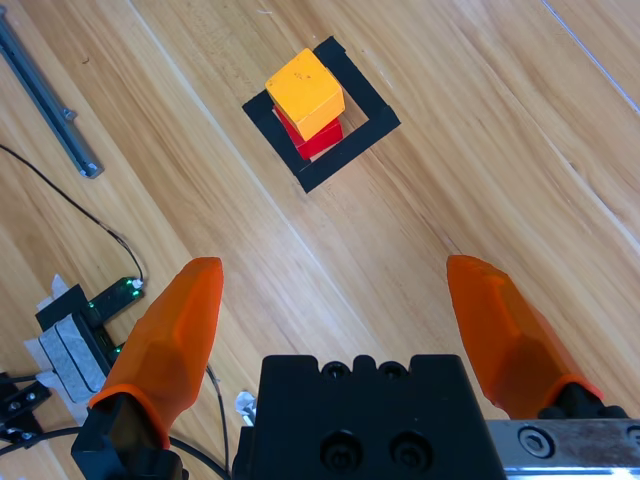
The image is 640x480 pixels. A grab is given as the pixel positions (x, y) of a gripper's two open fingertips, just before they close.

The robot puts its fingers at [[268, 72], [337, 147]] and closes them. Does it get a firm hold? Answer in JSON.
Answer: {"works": true}

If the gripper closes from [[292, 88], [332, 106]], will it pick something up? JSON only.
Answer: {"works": false, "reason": "too_narrow"}

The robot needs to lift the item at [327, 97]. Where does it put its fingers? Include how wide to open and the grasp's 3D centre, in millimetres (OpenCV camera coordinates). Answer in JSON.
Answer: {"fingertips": [[277, 131], [343, 78]], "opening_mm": 64, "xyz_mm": [-8, -109, 298]}

